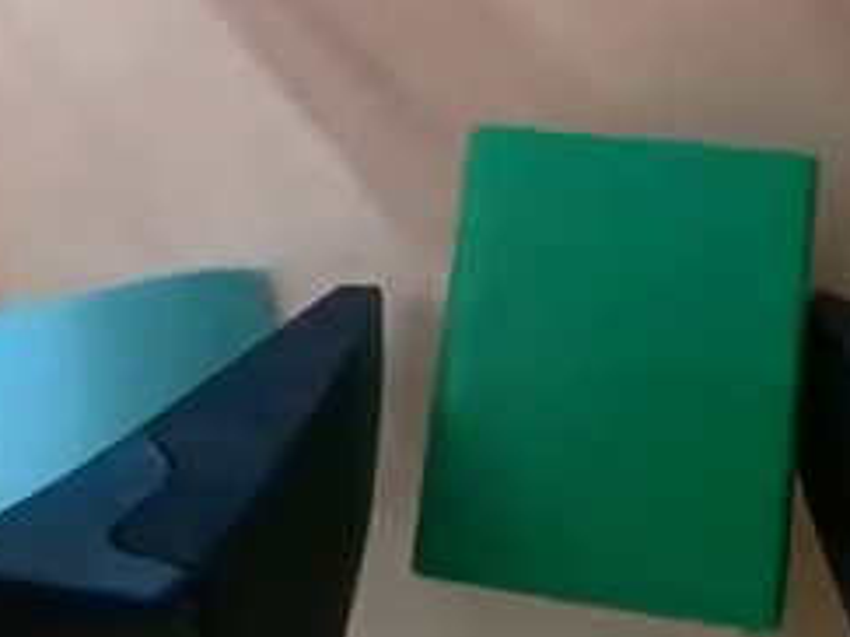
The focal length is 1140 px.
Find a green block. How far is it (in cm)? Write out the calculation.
Pixel: (606, 449)
Opposite edges: (596, 604), (642, 140)
Apparent size = sqrt((642 - 596)**2 + (604 - 140)**2) = 466 px
Physical size ~ 3.7 cm
Depth = focal length * physical size / apparent size = 1140 * 3.7 / 466 = 9.1 cm
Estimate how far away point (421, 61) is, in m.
0.12
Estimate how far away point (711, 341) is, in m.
0.09
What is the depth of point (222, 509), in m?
0.07
